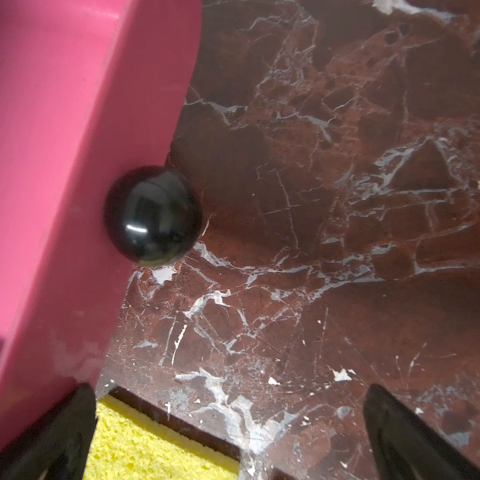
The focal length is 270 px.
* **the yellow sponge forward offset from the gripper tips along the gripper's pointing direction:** 0.053 meters
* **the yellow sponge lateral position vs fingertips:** left: 0.067 meters
